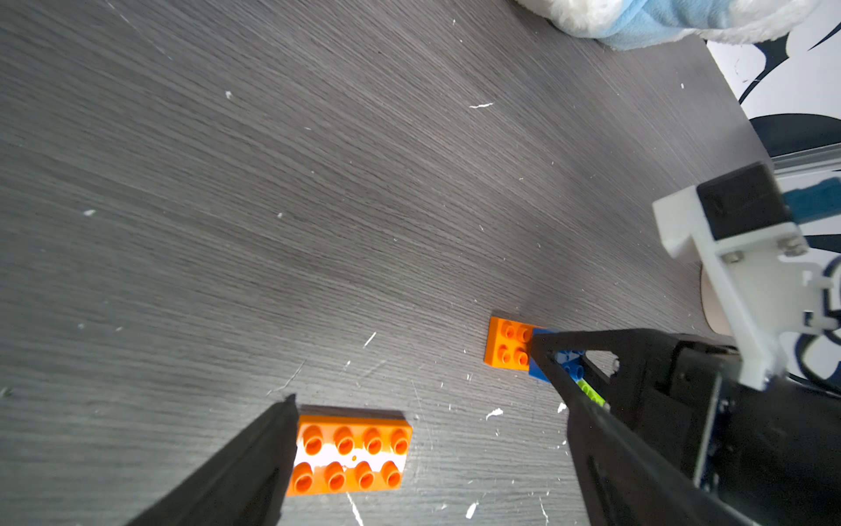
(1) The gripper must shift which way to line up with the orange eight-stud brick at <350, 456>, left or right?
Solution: Left.
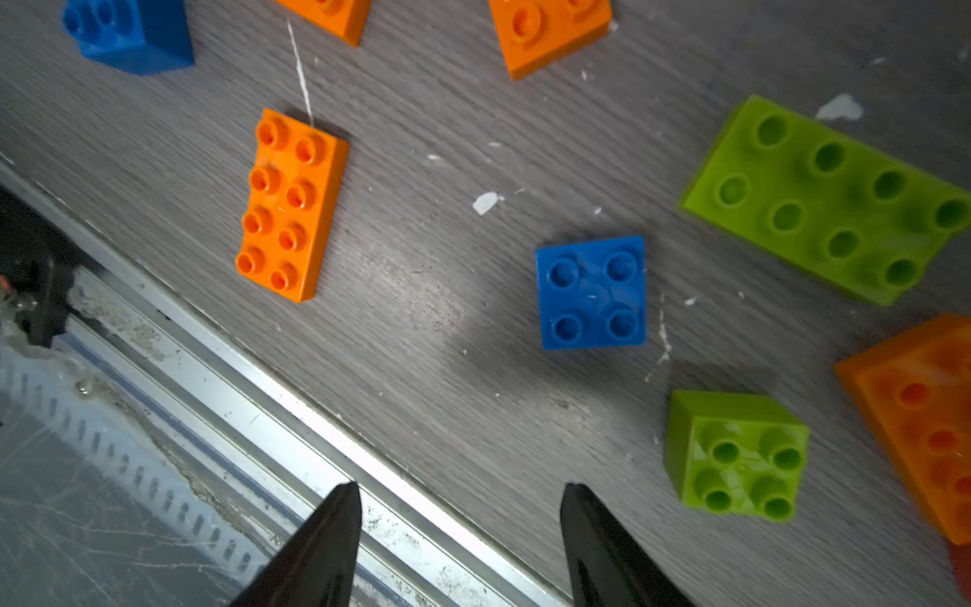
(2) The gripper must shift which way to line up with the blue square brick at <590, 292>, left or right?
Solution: Right.
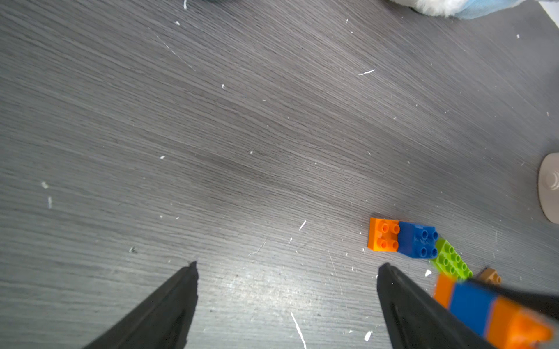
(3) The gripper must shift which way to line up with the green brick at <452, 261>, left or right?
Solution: Right.
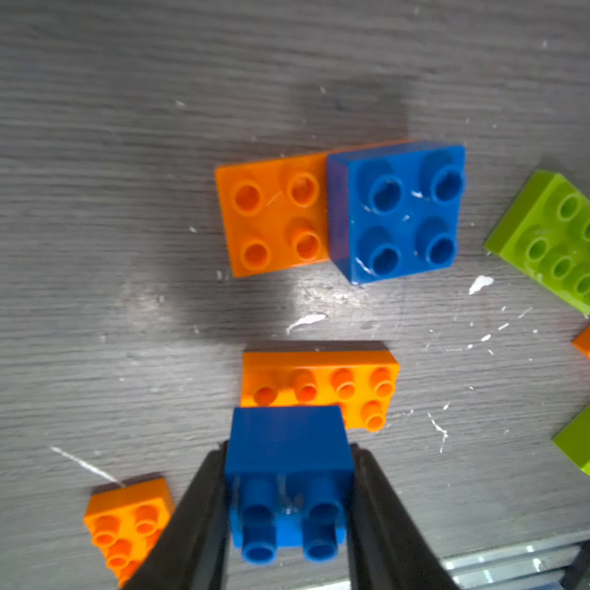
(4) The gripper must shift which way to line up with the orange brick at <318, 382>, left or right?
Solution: Right.
